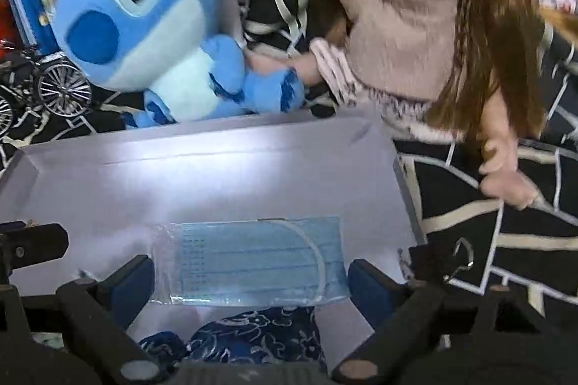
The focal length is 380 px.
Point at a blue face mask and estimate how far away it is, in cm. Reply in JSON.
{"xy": [256, 264], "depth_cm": 15.1}
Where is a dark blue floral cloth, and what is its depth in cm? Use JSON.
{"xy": [278, 334], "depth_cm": 16.3}
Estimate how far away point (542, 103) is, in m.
0.19
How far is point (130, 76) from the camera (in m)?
0.27
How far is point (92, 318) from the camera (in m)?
0.08
